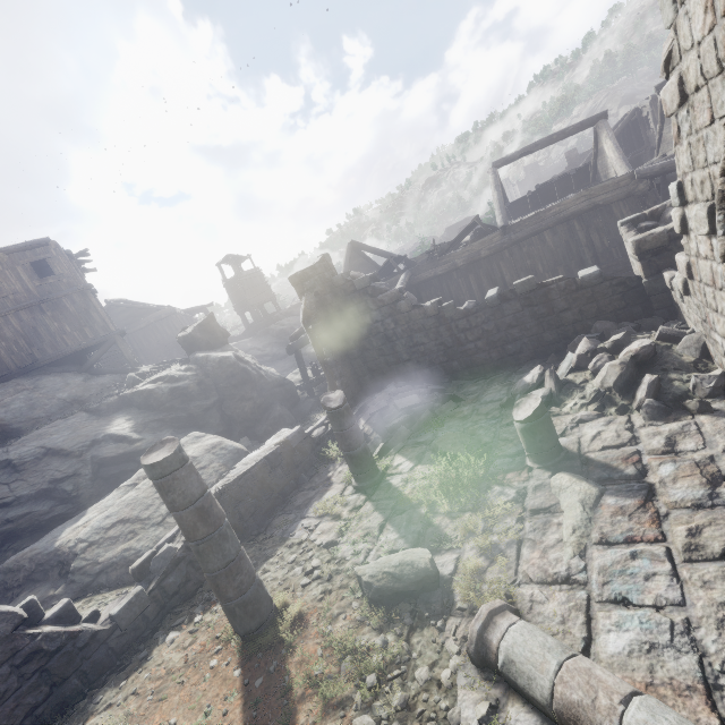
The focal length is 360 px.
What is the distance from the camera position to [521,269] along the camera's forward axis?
1555cm

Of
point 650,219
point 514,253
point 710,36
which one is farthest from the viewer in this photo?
point 514,253

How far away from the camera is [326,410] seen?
26.4 feet

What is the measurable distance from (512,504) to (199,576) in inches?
244

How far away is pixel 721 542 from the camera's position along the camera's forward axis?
3.86 m

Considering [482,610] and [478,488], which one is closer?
[482,610]

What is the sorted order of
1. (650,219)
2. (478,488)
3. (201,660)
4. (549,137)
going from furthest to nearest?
(549,137) → (650,219) → (478,488) → (201,660)

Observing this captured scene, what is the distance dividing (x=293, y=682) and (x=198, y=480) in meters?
2.74

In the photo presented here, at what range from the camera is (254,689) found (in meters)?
4.54

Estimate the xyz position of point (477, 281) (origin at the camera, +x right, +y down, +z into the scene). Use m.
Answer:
(5.27, -3.71, 16.61)

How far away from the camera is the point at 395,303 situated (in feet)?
39.6

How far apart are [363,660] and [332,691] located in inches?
18.4

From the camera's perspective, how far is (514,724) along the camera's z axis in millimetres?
3268

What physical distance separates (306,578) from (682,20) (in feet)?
28.9

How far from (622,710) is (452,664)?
1700mm

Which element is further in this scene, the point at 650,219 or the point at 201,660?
the point at 650,219

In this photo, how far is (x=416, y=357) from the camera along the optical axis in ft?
40.9

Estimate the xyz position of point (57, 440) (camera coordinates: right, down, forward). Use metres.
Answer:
(-11.07, 2.81, 13.15)

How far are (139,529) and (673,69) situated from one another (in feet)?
42.4

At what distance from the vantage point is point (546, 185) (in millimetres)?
20172

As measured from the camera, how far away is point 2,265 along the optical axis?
18.3 meters

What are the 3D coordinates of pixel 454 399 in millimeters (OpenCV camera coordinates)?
(2666, 1063, 10469)

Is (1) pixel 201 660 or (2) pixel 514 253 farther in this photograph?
(2) pixel 514 253
